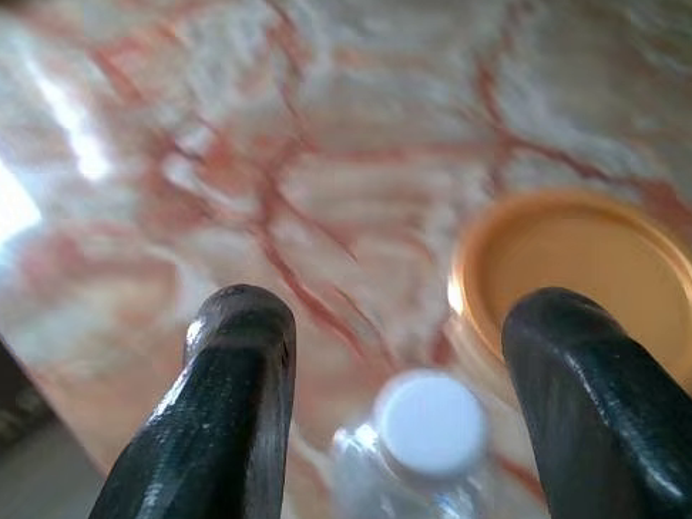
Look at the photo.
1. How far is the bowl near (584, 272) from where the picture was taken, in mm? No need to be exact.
279
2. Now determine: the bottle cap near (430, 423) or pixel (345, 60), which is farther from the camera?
pixel (345, 60)
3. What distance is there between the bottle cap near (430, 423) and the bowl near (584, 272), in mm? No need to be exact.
177
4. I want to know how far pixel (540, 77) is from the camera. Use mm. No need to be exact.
462
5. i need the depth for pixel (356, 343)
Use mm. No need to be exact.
305
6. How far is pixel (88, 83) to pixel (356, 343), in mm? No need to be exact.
297
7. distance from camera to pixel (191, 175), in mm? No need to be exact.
379
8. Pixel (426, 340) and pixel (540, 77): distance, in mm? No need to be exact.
268
